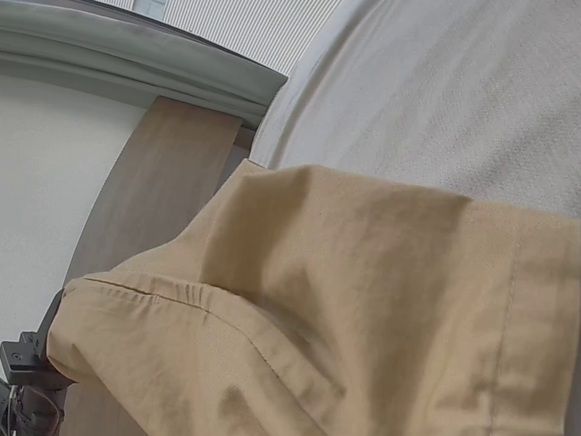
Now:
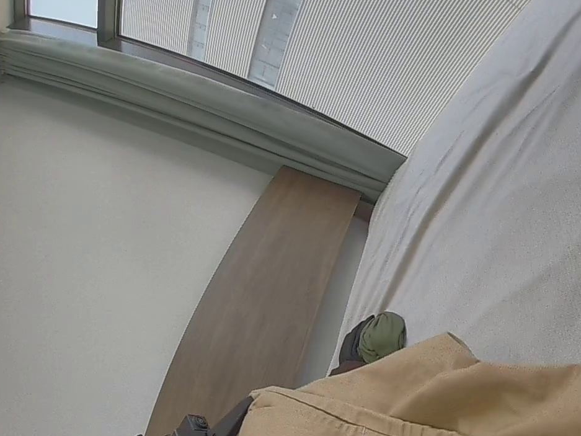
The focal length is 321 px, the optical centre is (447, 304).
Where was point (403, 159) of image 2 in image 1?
[285, 80]
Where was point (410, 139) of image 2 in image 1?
[293, 57]
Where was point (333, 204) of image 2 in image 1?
[212, 132]
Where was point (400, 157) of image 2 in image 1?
[283, 79]
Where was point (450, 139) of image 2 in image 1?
[326, 45]
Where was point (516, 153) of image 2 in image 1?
[373, 32]
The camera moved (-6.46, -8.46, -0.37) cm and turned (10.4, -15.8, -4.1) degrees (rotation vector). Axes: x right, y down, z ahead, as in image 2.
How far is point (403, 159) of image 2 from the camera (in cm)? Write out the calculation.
Match in image 1: (285, 80)
Lens distortion: too large to triangulate
Depth ≈ 126.7 cm
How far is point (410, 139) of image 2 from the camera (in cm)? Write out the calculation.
Match in image 1: (293, 57)
Lens distortion: too large to triangulate
Depth ≈ 127.6 cm
